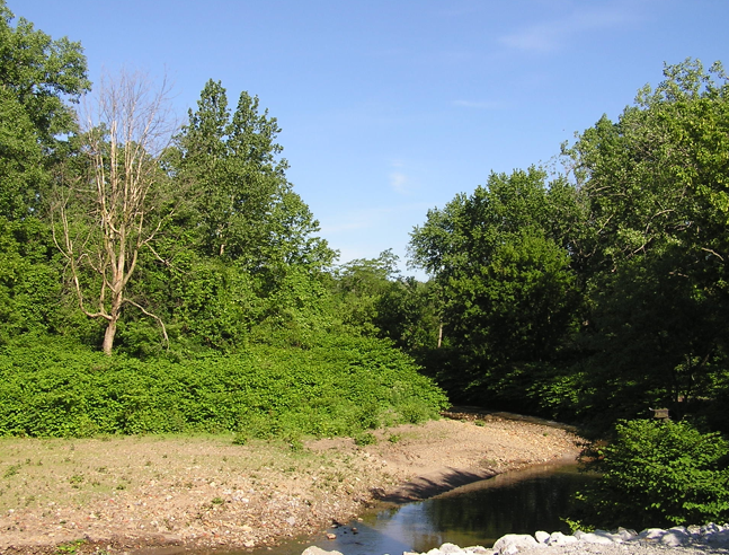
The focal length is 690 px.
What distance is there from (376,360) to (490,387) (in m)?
11.3

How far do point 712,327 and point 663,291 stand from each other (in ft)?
4.50

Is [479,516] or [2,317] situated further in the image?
[2,317]

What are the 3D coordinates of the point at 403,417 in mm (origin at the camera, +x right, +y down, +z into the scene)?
(1518, 5401, 26500)

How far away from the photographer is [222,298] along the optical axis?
28.4 m

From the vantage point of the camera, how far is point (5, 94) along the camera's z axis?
108ft

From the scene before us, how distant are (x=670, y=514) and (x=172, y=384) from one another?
1444 centimetres

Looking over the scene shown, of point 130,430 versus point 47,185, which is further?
point 47,185

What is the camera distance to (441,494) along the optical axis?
64.0ft

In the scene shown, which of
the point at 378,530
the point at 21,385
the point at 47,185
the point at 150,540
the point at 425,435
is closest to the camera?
the point at 150,540

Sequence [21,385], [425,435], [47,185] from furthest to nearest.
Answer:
1. [47,185]
2. [425,435]
3. [21,385]

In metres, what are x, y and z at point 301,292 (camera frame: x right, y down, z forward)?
(-3.17, 0.77, 34.62)

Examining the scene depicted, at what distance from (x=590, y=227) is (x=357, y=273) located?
94.1 ft

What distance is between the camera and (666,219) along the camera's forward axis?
2928 cm

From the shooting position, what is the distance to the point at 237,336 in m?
28.5

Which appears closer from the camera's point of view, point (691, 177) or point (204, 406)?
point (691, 177)

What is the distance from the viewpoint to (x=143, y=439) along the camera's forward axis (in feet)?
63.1

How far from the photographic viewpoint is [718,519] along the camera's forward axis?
11117 millimetres

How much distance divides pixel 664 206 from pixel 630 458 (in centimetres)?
1910

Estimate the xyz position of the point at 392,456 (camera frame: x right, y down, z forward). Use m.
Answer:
(0.89, 5.66, 21.83)

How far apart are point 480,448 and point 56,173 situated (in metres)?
24.1

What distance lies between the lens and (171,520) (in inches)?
555

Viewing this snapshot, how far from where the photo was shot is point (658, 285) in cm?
1678
